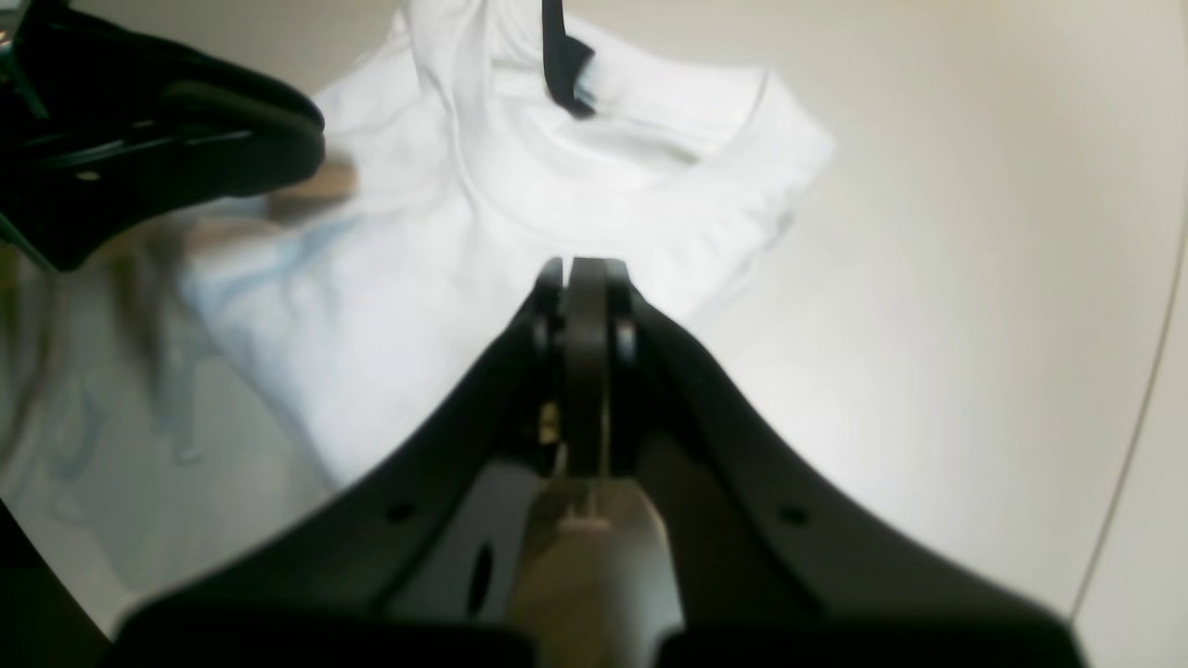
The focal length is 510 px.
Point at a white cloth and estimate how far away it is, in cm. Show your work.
Pixel: (353, 302)
Edge pixels: (275, 407), (667, 61)
Apparent size = √((667 - 275)² + (407 - 61)²) = 523 px
Physical size ≈ 22.6 cm
Depth = focal length · physical size / apparent size = 510 · 22.6 / 523 = 22.0 cm
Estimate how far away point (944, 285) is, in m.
0.179
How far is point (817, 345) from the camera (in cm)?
18.1
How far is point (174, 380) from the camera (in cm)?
23.3
